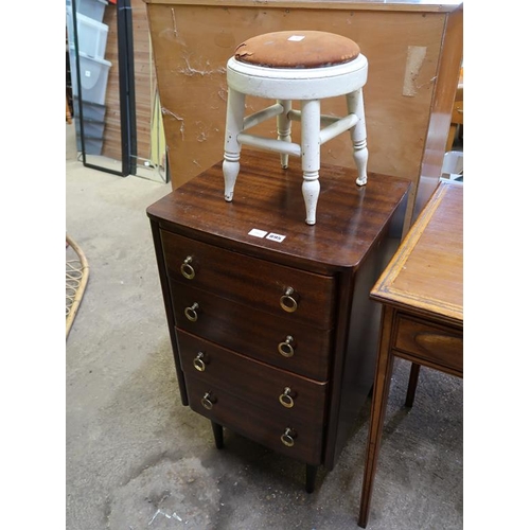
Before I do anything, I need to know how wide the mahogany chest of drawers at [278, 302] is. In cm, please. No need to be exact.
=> 48 centimeters.
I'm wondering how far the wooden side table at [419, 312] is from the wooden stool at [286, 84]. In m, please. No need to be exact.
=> 0.54 meters.
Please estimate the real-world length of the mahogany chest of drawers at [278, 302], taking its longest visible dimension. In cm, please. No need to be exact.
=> 78 centimeters.
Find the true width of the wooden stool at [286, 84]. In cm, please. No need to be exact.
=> 30 centimeters.
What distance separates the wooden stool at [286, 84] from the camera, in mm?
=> 1518 millimeters.
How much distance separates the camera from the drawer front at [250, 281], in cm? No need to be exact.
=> 165 centimeters.
